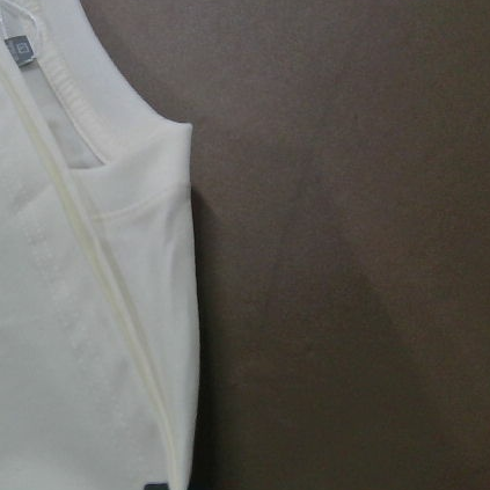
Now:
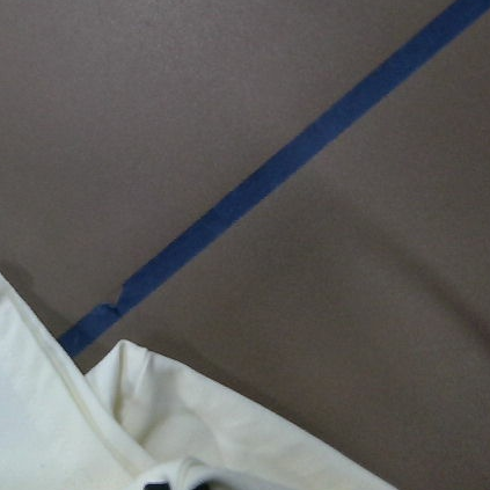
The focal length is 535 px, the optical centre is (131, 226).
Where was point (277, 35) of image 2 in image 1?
out of view
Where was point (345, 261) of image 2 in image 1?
out of view
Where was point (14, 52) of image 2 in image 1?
out of view
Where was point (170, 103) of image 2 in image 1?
out of view
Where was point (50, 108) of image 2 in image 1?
out of view
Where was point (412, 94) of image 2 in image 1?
out of view
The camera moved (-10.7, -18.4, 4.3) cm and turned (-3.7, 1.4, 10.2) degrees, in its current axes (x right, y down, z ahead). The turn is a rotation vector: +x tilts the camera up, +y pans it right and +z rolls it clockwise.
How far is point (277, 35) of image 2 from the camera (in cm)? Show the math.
In image 1: out of view, so can't triangulate
Estimated depth ≈ 20.4 cm
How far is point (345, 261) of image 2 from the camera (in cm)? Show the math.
In image 1: out of view, so can't triangulate
Estimated depth ≈ 19.3 cm
